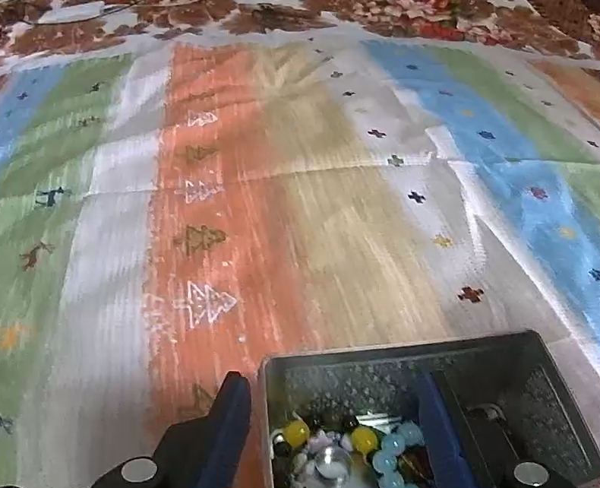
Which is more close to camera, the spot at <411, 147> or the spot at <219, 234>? The spot at <219, 234>
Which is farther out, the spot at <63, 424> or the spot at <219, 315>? The spot at <219, 315>
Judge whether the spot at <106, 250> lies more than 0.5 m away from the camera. No
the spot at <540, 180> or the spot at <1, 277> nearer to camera The spot at <1, 277>
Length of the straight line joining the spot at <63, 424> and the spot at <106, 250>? 0.154 m
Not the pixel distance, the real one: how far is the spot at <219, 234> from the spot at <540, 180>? 0.341 m
